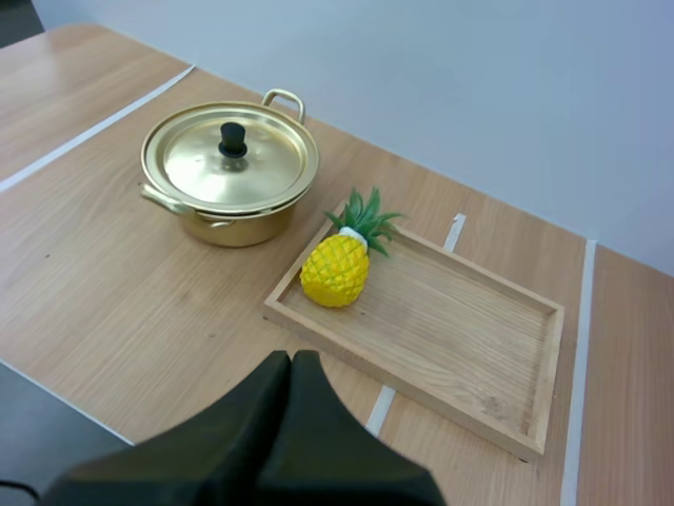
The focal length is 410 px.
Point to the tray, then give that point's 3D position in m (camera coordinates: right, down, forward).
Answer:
(463, 328), at (0.121, 0.071, 0.401)

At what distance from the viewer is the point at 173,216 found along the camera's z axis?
439mm

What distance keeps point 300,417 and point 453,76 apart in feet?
1.547

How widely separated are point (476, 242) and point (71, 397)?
0.429 m

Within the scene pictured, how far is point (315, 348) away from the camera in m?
0.374

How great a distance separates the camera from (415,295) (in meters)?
0.416

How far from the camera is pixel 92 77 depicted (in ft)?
1.845

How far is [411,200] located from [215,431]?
18.52 inches

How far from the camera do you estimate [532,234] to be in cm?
51.2

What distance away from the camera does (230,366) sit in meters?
0.350

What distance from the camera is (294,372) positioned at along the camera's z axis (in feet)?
0.344

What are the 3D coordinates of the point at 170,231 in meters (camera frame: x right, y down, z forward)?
(-0.177, -0.026, 0.427)

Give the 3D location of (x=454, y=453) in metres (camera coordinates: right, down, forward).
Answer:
(0.094, 0.163, 0.335)

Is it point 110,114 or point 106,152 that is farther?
point 110,114

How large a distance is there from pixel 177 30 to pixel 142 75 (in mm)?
83

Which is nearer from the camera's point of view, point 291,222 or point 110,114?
point 291,222

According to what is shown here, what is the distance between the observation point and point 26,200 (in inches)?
16.52

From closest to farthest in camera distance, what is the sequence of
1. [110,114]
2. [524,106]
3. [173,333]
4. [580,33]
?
[173,333] < [580,33] < [524,106] < [110,114]
